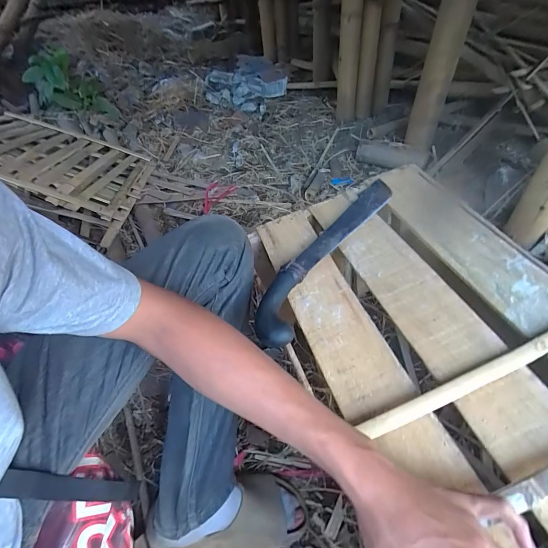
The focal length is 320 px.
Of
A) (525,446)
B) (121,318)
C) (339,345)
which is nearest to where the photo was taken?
(121,318)

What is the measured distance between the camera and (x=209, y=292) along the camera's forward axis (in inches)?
17.55

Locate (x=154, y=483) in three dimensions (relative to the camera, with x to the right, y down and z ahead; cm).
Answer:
(-22.0, 38.7, 59.4)

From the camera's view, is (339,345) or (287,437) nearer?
(287,437)

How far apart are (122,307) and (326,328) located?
0.262 m

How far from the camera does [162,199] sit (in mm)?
1104

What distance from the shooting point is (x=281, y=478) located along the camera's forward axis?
61.1cm

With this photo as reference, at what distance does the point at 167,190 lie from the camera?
1116mm

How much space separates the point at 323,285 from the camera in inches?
18.97

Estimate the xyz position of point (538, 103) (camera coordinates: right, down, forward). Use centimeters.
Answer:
(76.3, -49.3, 93.1)

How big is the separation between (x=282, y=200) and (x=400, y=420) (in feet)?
2.958

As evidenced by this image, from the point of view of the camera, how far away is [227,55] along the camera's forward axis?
192.7 centimetres

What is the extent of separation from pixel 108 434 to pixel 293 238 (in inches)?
21.95

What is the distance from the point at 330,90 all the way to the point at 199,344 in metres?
1.620

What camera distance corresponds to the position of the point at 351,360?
1.334 ft

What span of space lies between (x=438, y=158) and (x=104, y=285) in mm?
1231

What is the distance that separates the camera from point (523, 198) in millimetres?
833

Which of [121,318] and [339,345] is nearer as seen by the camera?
[121,318]

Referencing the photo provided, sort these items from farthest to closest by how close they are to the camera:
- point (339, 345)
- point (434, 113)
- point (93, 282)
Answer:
point (434, 113), point (339, 345), point (93, 282)

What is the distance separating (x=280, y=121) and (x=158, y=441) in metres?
1.456

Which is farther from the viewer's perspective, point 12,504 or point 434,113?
point 434,113

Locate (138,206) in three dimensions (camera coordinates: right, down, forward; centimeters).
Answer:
(-45.2, -22.6, 107.7)

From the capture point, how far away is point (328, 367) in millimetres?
407
